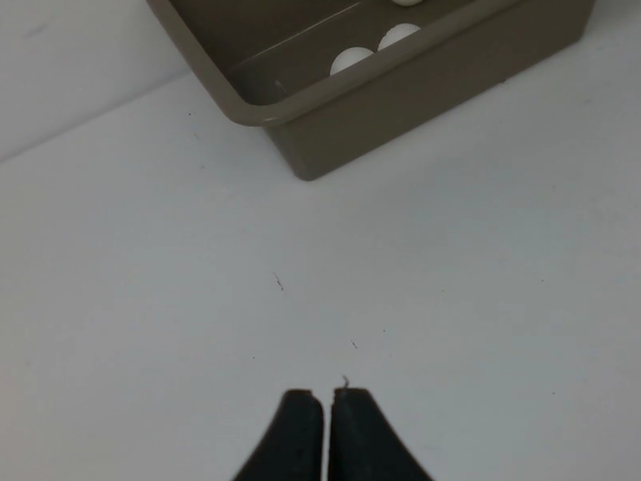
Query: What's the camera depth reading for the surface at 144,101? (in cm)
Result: About 61.5 cm.
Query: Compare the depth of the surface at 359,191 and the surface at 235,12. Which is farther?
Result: The surface at 235,12.
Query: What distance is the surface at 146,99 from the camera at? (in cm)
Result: About 61.6 cm.
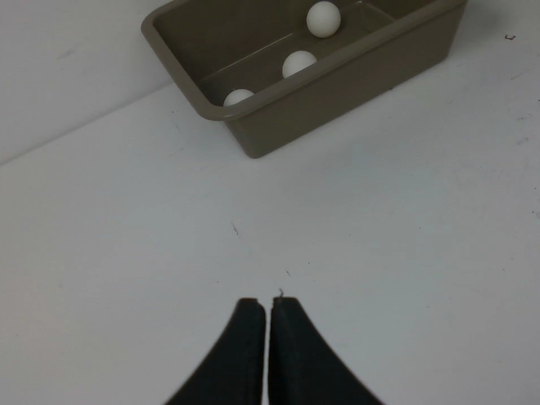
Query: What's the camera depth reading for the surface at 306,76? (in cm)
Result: About 43.6 cm.
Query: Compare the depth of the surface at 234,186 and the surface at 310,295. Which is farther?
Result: The surface at 234,186.
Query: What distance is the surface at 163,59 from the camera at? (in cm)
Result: About 49.2 cm.
